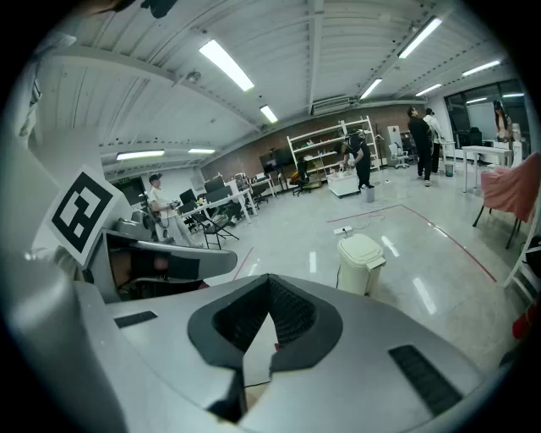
At what distance from the camera does the white trash bin @ (360, 269) appear, in feet?

roughly 1.9 ft

The spot at (208, 187) — depth, in feet?

roughly 9.5 ft

From where this photo was taken, how far away is the spot at (322, 142), in feet?

roughly 12.6 ft

Camera distance of the spot at (189, 155), in feet?

roughly 13.6 ft

